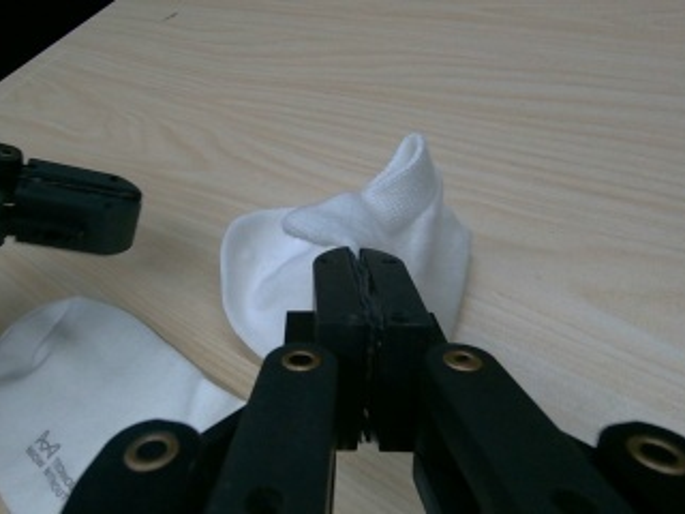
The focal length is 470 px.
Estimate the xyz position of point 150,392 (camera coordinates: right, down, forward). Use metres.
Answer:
(-0.078, 0.055, 0.184)

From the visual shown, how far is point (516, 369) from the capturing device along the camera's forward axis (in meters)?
0.166

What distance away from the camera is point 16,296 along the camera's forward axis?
9.23 inches

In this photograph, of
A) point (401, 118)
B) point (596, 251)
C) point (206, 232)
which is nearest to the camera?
point (596, 251)

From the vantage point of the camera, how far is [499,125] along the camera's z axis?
24.2cm

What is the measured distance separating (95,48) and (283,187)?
0.294 m

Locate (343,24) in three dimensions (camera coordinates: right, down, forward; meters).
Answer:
(0.001, -0.168, 0.336)

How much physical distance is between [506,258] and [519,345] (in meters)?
0.039

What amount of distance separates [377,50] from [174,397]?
0.246 m

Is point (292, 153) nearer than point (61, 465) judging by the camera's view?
No

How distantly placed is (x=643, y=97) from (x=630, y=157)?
0.044 metres

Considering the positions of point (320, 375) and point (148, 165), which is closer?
point (320, 375)

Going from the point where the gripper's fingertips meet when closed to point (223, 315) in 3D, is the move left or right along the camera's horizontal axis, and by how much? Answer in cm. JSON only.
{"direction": "left", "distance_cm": 5.4}

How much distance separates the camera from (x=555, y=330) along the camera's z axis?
172mm

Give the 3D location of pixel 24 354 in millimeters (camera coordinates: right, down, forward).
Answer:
(-150, 46, 210)

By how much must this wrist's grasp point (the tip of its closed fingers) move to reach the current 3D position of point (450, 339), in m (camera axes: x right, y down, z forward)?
(0.038, 0.024, 0.063)

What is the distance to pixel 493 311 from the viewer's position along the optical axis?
0.593 ft

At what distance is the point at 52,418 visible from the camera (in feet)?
0.611

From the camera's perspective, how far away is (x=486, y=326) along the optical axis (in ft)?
0.581

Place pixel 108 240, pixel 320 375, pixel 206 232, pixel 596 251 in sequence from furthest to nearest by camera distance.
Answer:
pixel 206 232, pixel 596 251, pixel 108 240, pixel 320 375

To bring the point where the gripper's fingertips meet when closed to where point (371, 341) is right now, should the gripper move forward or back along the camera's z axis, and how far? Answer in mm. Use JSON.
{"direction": "back", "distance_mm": 36}

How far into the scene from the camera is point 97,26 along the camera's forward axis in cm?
43.6

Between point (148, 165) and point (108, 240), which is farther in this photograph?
point (148, 165)

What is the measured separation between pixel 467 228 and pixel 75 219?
0.507 feet

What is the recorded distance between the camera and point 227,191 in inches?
9.87

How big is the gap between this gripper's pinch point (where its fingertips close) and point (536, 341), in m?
0.092

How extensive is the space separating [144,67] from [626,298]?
0.362 m
